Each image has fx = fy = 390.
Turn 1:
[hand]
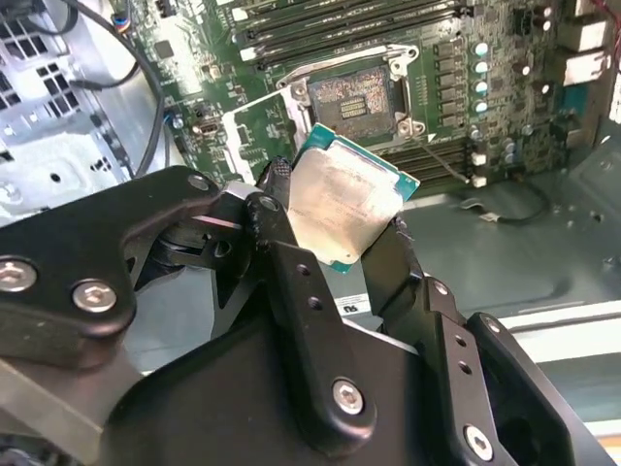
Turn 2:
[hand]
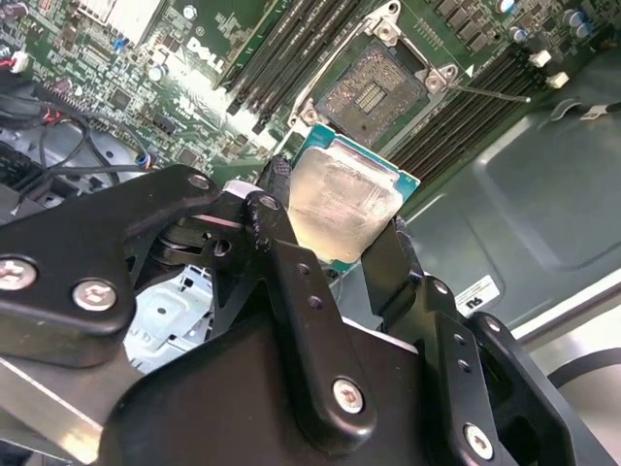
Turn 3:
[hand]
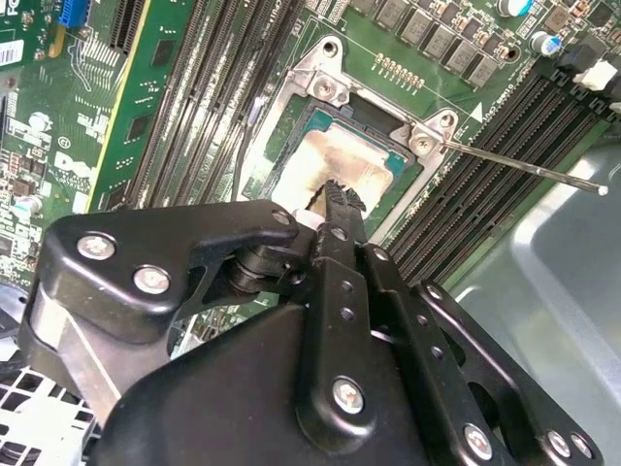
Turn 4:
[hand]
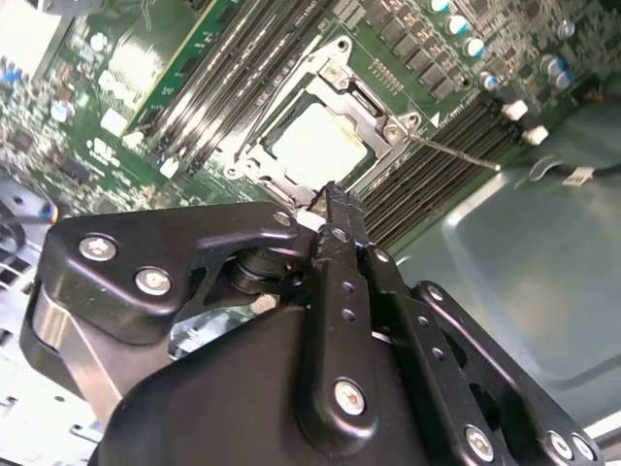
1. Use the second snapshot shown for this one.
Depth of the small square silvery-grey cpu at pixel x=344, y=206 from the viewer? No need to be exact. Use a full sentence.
The distance between the camera and the small square silvery-grey cpu at pixel x=344, y=206 comes out to 6 in.
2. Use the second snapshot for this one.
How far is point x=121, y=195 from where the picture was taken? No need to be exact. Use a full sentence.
The range from the camera to point x=121, y=195 is 3 in.
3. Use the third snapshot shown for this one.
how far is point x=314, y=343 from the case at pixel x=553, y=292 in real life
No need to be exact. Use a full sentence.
The case at pixel x=553, y=292 and point x=314, y=343 are 5 in apart.
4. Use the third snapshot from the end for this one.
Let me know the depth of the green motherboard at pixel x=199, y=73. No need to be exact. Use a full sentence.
The distance between the lens and the green motherboard at pixel x=199, y=73 is 10 in.
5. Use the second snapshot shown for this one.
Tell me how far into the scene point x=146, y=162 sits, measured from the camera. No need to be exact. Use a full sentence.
The distance between the camera and point x=146, y=162 comes out to 11 in.
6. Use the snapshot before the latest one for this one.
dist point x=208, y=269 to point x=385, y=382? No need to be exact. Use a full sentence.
Point x=208, y=269 and point x=385, y=382 are 2 in apart.
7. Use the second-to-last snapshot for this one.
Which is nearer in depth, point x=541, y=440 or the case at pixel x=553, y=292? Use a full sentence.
Comparing point x=541, y=440 with the case at pixel x=553, y=292, the nearer to the camera is point x=541, y=440.
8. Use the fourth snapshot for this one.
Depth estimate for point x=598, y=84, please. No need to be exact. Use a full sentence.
The range from the camera to point x=598, y=84 is 8 in.
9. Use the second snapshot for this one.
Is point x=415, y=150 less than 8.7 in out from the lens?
No
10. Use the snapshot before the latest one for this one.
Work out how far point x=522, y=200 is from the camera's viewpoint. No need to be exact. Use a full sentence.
The camera sees point x=522, y=200 at a depth of 7 in.
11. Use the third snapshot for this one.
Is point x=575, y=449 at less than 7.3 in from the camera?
Yes
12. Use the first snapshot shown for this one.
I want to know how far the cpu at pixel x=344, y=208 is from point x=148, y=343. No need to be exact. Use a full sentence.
The vector from the cpu at pixel x=344, y=208 to point x=148, y=343 has a length of 8 in.
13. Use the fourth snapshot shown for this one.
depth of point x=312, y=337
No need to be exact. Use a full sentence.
The depth at point x=312, y=337 is 3 in.
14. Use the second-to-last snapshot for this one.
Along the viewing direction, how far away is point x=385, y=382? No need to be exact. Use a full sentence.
The estimated depth of point x=385, y=382 from the camera is 3 in.
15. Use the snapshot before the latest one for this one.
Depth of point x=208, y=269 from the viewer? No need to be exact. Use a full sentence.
The depth at point x=208, y=269 is 4 in.
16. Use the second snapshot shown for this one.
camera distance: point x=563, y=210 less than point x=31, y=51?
Yes
